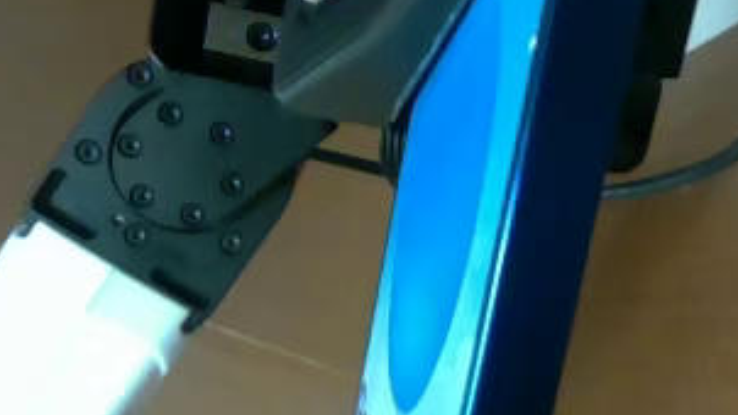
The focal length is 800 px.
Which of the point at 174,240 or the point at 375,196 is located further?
the point at 375,196

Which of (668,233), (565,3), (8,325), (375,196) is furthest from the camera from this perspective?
(375,196)

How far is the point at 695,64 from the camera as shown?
724 millimetres

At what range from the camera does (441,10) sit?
10.0cm

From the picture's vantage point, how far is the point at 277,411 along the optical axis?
965mm

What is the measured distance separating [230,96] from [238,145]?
13 mm

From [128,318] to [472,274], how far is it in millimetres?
192

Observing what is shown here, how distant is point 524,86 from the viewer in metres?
0.07

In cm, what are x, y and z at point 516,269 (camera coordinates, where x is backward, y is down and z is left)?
(-6.6, 0.5, -1.3)

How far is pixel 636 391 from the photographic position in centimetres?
59.3

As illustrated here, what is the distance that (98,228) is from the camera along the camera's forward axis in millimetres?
238

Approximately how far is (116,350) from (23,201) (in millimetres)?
762

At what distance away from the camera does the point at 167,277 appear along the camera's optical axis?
241mm

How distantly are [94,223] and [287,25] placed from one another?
120 mm

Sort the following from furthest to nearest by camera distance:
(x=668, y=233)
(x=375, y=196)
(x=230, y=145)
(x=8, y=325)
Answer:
(x=375, y=196) > (x=668, y=233) > (x=8, y=325) > (x=230, y=145)

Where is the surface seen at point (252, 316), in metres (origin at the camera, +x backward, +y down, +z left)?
(-0.979, 0.129, 0.132)

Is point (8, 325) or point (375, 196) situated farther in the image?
point (375, 196)

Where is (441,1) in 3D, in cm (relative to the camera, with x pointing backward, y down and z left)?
(-9.7, -2.5, -0.9)

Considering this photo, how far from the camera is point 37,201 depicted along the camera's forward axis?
0.24 meters

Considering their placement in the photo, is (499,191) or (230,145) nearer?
(499,191)

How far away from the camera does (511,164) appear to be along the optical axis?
0.07m

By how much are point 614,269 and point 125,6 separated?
0.65 m

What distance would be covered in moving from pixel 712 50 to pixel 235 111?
0.60 meters
